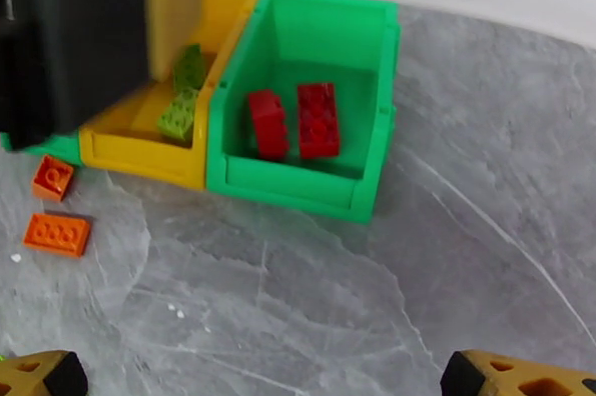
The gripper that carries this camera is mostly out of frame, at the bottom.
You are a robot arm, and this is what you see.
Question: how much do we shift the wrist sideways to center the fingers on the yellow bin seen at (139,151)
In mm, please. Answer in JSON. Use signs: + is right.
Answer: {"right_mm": -96}

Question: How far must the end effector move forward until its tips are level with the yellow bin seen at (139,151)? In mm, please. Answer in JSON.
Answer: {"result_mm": 235}

